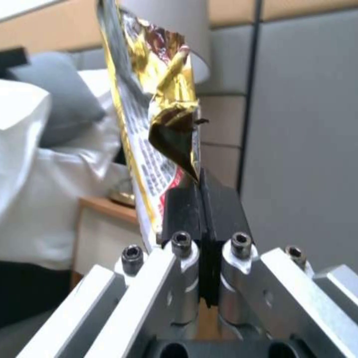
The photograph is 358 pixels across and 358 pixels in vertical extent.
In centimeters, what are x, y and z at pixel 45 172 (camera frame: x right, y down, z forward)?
(-33.9, -1.3, 60.9)

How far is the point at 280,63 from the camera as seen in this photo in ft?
2.253

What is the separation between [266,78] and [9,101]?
2.105 feet

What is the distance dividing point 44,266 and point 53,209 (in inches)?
4.95

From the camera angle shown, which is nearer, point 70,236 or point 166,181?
point 166,181

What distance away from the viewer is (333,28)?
611mm

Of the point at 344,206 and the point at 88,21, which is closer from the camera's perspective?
the point at 344,206

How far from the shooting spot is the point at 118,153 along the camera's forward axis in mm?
827

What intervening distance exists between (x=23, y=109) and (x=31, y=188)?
17.2 centimetres

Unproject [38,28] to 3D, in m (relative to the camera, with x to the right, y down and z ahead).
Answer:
(-0.845, -0.676, 1.424)

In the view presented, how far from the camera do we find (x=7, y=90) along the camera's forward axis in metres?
0.457

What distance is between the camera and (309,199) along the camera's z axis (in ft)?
2.097

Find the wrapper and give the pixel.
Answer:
(155, 90)

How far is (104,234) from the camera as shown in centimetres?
59.9

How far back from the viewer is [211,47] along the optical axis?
814 millimetres

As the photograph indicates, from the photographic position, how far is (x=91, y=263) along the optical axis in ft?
2.067

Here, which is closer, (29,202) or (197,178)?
(197,178)

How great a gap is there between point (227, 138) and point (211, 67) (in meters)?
0.194
